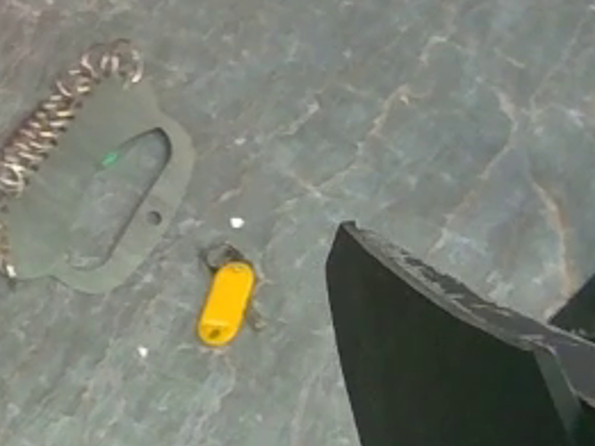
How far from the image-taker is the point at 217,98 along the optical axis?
0.604 m

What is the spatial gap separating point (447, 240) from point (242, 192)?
12.6 cm

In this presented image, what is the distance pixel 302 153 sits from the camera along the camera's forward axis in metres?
0.609

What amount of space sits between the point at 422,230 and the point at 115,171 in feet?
0.611

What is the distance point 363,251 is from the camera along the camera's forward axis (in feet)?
0.469

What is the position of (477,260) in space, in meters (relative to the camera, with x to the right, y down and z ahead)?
(0.100, 0.020, 0.623)

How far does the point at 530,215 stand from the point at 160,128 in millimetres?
235

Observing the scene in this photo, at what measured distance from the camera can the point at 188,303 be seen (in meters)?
0.535

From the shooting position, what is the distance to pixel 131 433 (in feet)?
1.610

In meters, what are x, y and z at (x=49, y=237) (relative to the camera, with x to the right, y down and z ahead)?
(-0.132, 0.009, 0.517)

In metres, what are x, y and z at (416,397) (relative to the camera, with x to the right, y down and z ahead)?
(0.013, 0.020, 0.123)

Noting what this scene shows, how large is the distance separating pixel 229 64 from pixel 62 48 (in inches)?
4.17

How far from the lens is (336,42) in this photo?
66.2cm

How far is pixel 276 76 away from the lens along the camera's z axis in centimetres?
62.9

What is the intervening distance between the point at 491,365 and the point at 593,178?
608 millimetres

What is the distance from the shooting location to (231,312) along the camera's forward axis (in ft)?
1.731

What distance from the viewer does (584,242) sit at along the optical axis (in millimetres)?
661

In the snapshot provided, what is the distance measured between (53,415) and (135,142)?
6.62 inches
